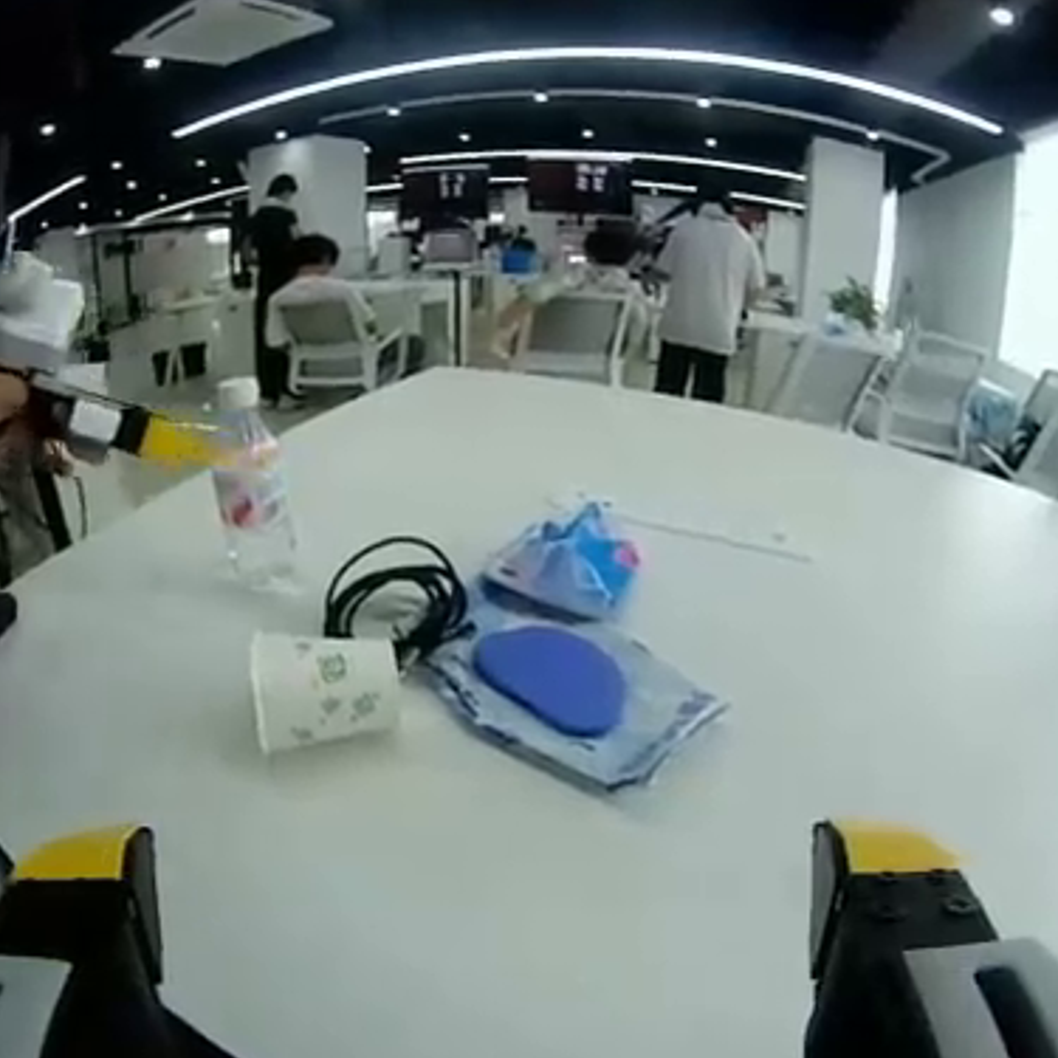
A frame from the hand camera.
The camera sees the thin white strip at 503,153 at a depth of 203.4 inches.
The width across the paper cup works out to 2.3 inches.
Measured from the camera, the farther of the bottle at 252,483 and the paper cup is the bottle.
